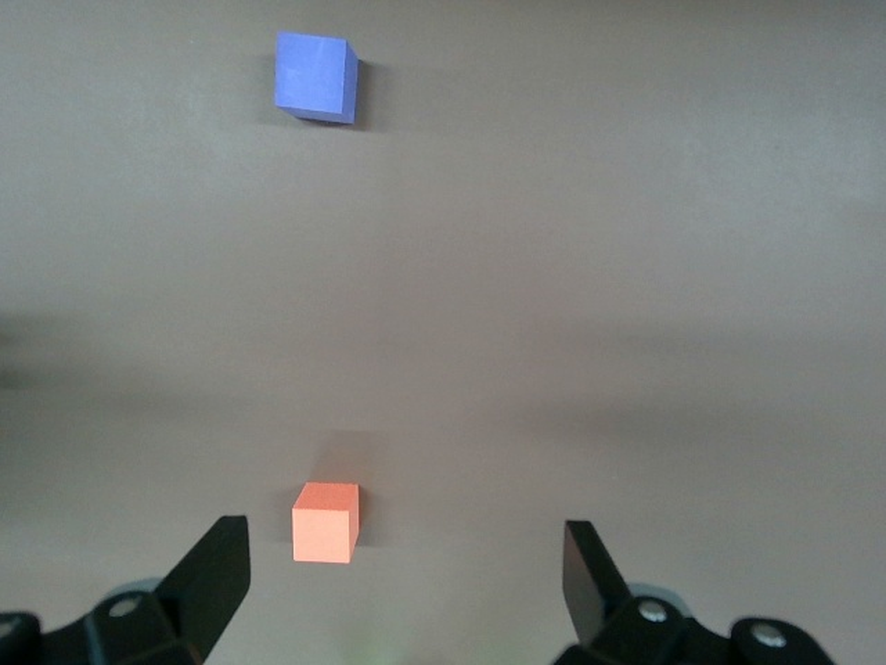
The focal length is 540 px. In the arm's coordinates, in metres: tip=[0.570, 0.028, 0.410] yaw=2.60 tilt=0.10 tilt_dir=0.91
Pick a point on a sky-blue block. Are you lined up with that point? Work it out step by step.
Sky-blue block: at (314, 65)
Where the gripper would land: (436, 309)
Error right in the picture ≈ -0.100 m
Error up in the picture ≈ 0.225 m
Picture right, in the arm's axes = (cos(yaw), sin(yaw)) = (cos(2.60), sin(2.60)) = (-0.857, 0.516)
Picture up, in the arm's axes = (-sin(yaw), cos(yaw)) = (-0.516, -0.857)
Move = error right × picture right + error up × picture up = -0.100 × (-0.857, 0.516) + 0.225 × (-0.516, -0.857) = (-0.030, -0.244) m
New position = tip + move = (0.570, 0.028) + (-0.030, -0.244) = (0.540, -0.216) m
Distance to move = √((-0.030)² + (-0.244)²) = 0.246 m
Lined up (within 0.02 m)? 0.246 ≥ 0.02, so no
